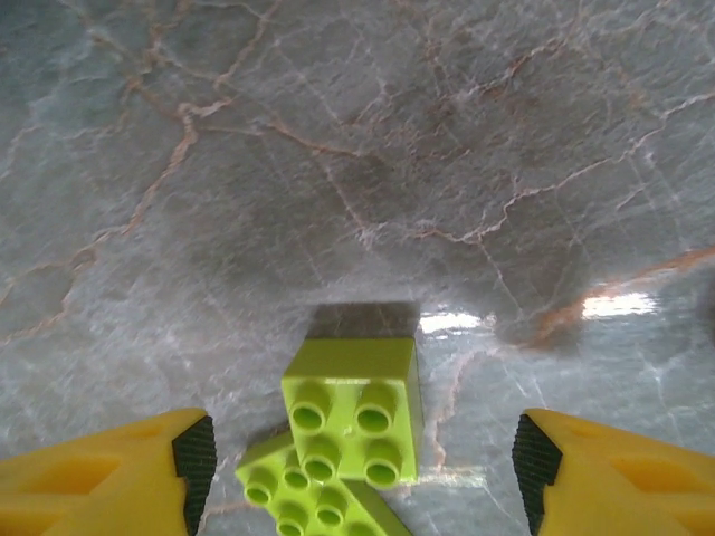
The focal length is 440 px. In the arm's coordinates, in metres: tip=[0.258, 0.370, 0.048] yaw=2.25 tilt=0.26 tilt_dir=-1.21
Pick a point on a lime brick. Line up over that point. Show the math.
Lime brick: at (355, 409)
Where the gripper would land: (372, 402)
Gap right in the image ≈ -0.004 m
Gap up in the image ≈ -0.002 m
Image right, in the arm's axes = (cos(yaw), sin(yaw)) = (cos(2.25), sin(2.25)) = (-0.628, 0.778)
Image up, in the arm's axes = (-sin(yaw), cos(yaw)) = (-0.778, -0.628)
Move = gap right × image right + gap up × image up = -0.004 × (-0.628, 0.778) + (-0.002) × (-0.778, -0.628) = (0.004, -0.002) m
New position = tip + move = (0.258, 0.370) + (0.004, -0.002) = (0.262, 0.368) m
Distance to move = √(0.004² + (-0.002)²) = 0.004 m
Lined up to begin with (within 0.02 m)? 0.004 < 0.02, so yes
